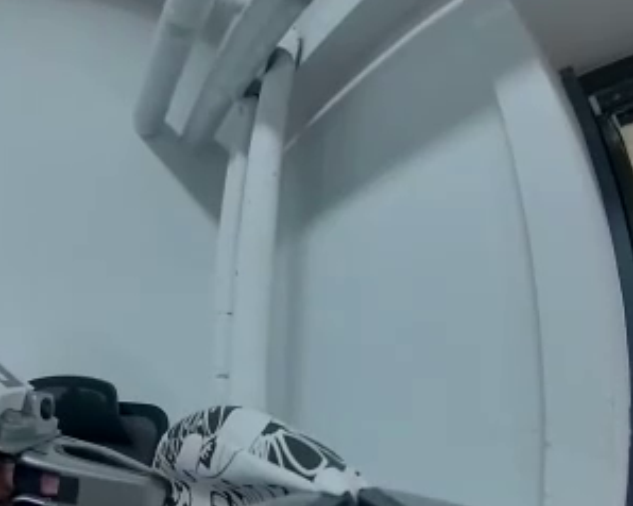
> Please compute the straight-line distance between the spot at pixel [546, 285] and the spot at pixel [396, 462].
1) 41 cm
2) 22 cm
1)
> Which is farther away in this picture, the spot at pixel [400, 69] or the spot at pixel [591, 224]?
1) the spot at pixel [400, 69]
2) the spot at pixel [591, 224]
1)
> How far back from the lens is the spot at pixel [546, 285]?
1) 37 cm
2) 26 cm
1)
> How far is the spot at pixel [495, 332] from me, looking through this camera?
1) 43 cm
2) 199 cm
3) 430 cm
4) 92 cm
1)
